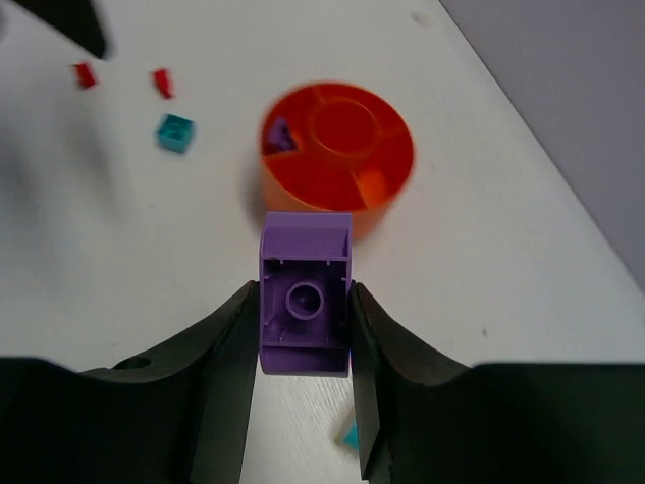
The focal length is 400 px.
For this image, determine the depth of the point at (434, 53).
Around 58.1 cm.
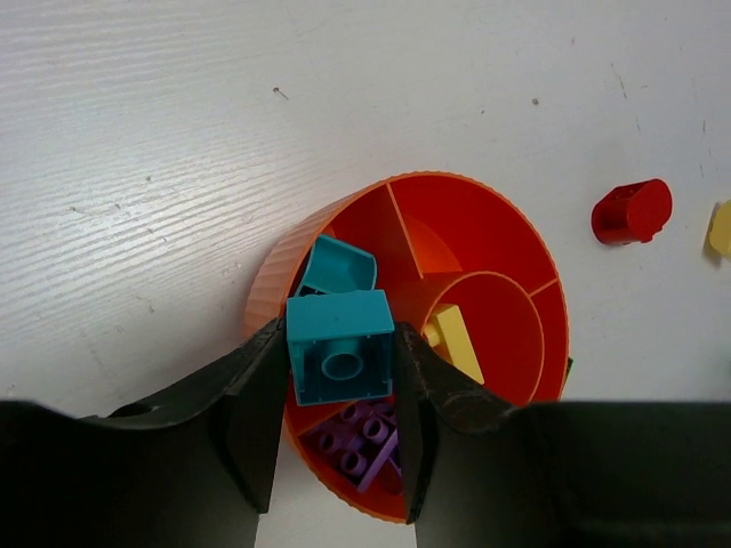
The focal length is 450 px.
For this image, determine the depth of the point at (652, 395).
Around 40.3 cm.
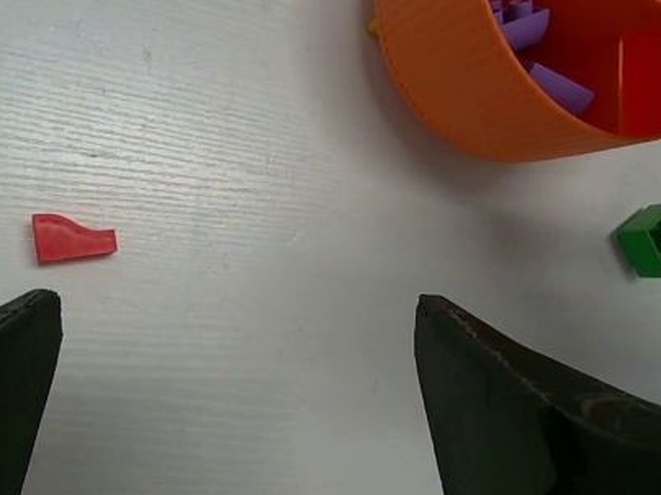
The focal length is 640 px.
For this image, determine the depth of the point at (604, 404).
Around 8.7 cm.
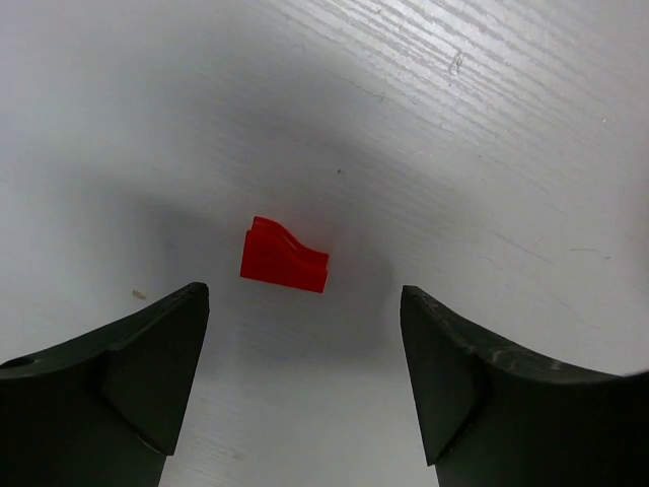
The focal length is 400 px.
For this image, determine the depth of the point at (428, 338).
Around 10.9 cm.
